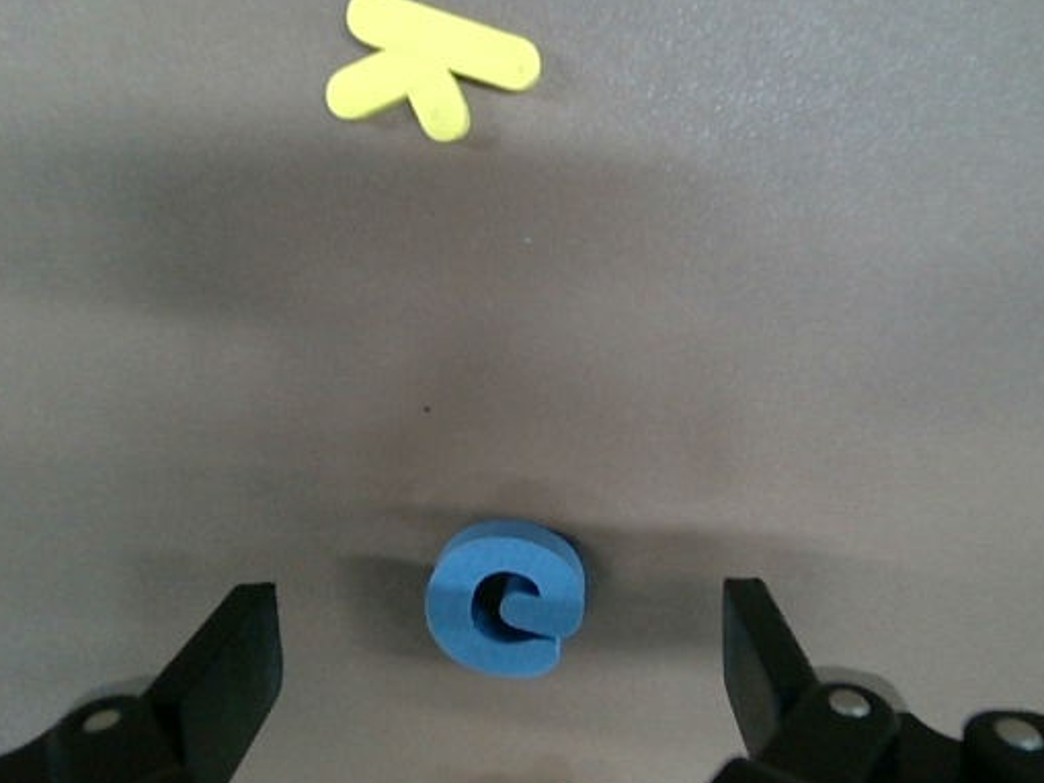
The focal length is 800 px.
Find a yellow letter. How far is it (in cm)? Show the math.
Pixel: (433, 64)
Edge pixels: (420, 128), (451, 13)
Apparent span = √((451 - 420)² + (128 - 13)²) = 119 px
Actual span ≈ 2.0 cm
Distance from the camera = focal length × actual span / apparent span = 800 × 2.0 / 119 = 13.4 cm
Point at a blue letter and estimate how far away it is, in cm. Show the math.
Pixel: (505, 597)
Edge pixels: (431, 572), (580, 622)
Apparent span = √((580 - 431)² + (622 - 572)²) = 157 px
Actual span ≈ 3.1 cm
Distance from the camera = focal length × actual span / apparent span = 800 × 3.1 / 157 = 15.8 cm
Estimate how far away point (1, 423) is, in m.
0.157
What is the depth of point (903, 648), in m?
0.166
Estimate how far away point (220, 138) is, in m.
0.145
